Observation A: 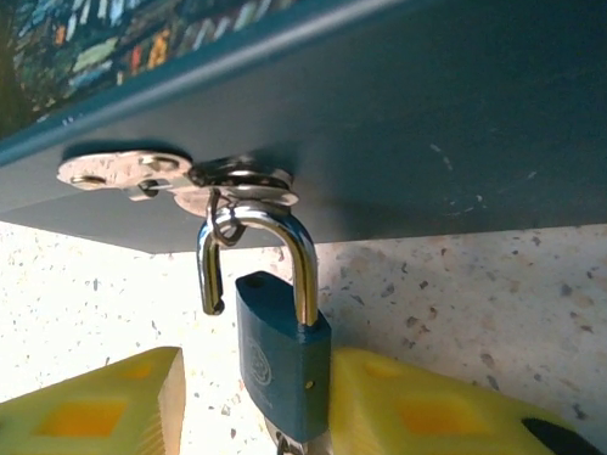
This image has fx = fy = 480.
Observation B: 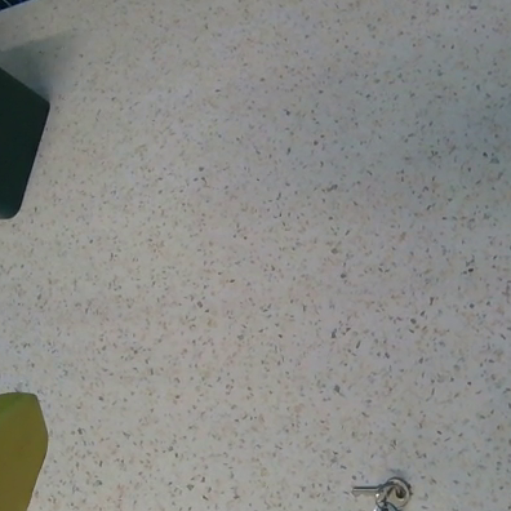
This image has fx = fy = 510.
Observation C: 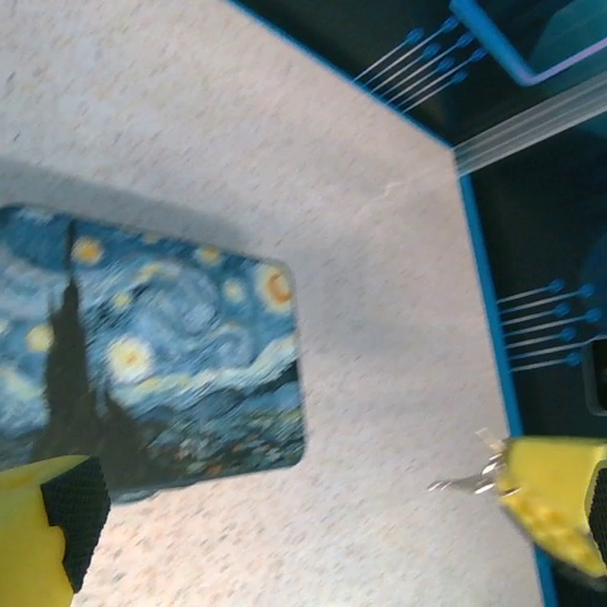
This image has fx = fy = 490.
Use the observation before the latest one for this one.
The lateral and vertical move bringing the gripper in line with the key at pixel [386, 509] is 5.3 centimetres right and 17.5 centimetres down.
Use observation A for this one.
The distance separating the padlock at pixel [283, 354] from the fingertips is 1.1 centimetres.
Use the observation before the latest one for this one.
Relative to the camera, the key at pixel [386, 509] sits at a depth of 26.2 centimetres.
